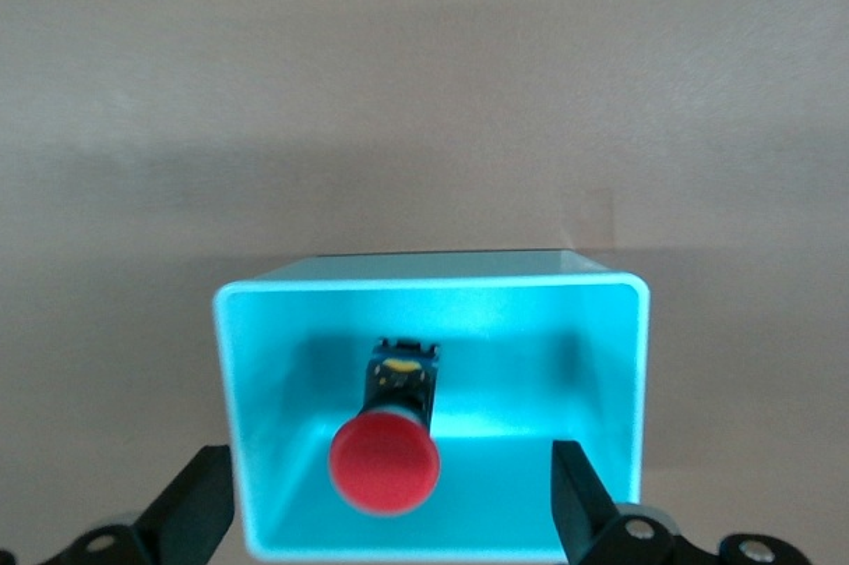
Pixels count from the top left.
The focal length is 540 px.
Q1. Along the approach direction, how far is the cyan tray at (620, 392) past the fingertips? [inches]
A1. 1.3

